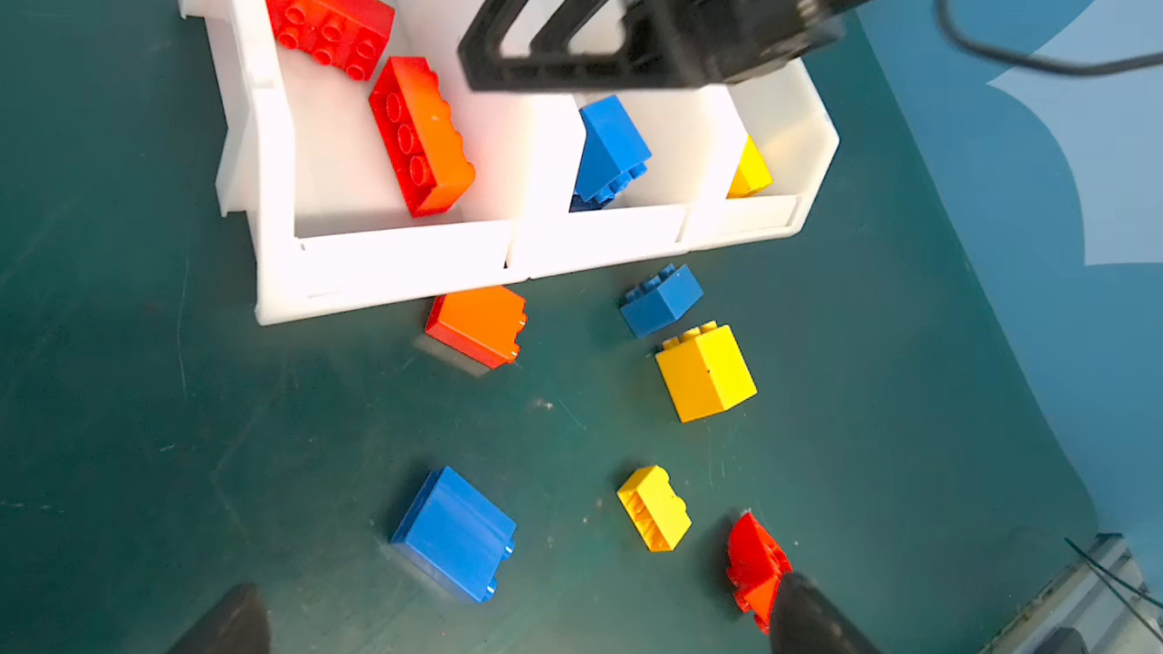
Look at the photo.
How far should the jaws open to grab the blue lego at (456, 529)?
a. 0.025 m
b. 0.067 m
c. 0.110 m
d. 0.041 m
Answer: d. 0.041 m
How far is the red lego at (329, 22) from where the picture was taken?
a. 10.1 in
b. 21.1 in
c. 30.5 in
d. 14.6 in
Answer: a. 10.1 in
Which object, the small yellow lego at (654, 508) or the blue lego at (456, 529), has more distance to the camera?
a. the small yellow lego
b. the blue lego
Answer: a. the small yellow lego
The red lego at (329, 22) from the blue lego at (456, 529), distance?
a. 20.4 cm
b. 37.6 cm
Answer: a. 20.4 cm
